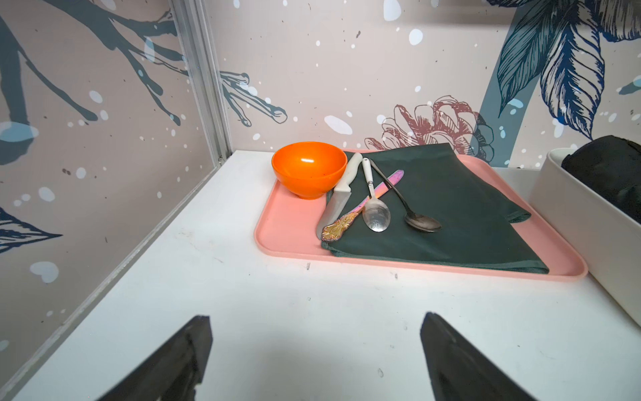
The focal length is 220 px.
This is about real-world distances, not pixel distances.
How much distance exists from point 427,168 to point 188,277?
400mm

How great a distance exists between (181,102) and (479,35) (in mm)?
543

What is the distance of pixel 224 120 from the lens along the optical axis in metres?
0.50

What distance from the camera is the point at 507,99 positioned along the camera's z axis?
1.425 ft

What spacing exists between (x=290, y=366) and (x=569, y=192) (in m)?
0.36

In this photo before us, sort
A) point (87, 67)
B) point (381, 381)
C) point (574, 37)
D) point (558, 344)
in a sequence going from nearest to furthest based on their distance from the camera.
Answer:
point (381, 381) < point (558, 344) < point (87, 67) < point (574, 37)

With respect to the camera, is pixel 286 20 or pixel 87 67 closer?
pixel 87 67

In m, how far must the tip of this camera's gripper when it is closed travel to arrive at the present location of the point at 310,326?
0.13

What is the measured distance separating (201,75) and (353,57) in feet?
0.96

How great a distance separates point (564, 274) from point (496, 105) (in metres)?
0.33

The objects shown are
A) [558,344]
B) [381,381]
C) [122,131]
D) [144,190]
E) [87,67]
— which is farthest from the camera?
[144,190]

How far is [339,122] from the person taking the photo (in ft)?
1.60

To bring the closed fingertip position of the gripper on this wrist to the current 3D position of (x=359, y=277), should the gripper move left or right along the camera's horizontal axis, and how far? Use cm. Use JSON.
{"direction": "right", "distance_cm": 4.7}

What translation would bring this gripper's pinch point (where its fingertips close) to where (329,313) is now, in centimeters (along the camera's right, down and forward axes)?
(1.2, 5.5, 12.0)

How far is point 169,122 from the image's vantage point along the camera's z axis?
38.9 centimetres

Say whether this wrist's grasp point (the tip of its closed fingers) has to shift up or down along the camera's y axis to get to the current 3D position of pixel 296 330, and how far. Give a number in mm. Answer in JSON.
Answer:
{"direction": "down", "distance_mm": 63}

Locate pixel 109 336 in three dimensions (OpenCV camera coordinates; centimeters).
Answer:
(-18.5, 11.8, 20.0)

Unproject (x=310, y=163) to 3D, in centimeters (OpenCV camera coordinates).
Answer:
(-1.0, -5.0, 36.7)

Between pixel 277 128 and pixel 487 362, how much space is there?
499mm

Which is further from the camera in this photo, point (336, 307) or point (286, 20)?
point (286, 20)

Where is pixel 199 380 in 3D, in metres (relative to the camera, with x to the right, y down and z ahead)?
(-0.045, 0.066, 0.087)

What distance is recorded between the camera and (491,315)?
21.5 cm

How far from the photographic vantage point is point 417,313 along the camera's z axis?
0.22m

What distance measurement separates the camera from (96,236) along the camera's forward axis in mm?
285

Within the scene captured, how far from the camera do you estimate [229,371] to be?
0.586ft

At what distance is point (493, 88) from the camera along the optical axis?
1.403 ft

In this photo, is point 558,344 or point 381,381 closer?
point 381,381
